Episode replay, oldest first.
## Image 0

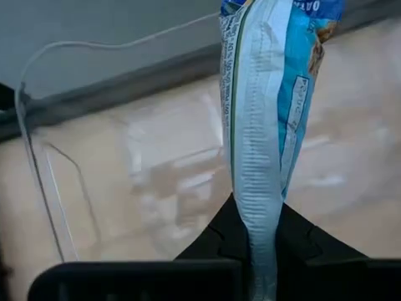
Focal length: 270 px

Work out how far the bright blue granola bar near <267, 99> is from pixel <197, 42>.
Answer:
0.207 meters.
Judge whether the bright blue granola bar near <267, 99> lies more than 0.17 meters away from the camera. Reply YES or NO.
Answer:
NO.
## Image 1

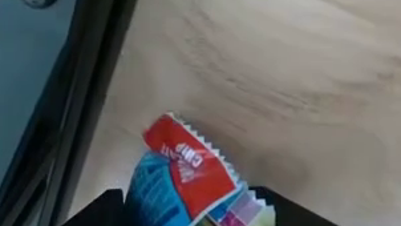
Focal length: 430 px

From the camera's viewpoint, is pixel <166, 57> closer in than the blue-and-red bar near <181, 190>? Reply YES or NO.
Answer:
NO.
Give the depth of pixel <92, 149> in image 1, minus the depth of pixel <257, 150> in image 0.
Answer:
0.061 meters.
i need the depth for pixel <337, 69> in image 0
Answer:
0.242 meters.
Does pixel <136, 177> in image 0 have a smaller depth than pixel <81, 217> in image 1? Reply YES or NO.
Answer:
NO.
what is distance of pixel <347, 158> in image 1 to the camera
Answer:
0.108 meters.
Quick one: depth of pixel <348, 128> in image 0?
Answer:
0.235 meters.
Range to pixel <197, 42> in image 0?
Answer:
0.259 meters.
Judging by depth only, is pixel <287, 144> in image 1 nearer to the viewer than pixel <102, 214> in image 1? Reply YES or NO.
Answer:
NO.
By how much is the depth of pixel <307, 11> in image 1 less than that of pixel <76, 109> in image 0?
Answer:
0.155 meters.
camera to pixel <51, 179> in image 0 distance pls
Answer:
0.260 meters.
